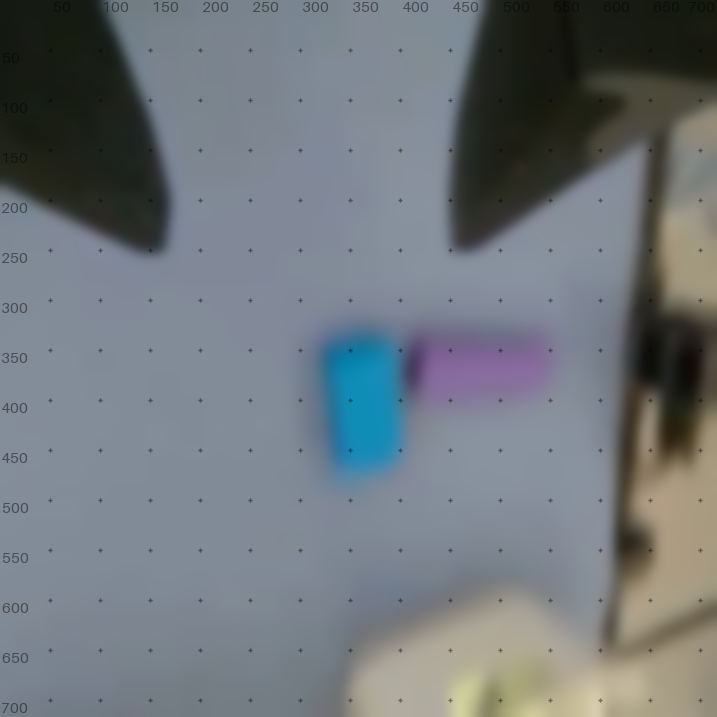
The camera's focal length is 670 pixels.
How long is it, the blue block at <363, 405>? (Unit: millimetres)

I'd put the blue block at <363, 405> at 62 mm.

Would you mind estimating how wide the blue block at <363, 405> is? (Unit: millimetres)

33 mm, roughly.

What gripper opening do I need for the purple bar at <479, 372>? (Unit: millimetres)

Approximately 33 mm.

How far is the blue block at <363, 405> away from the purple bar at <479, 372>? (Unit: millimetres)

Roughly 60 mm.

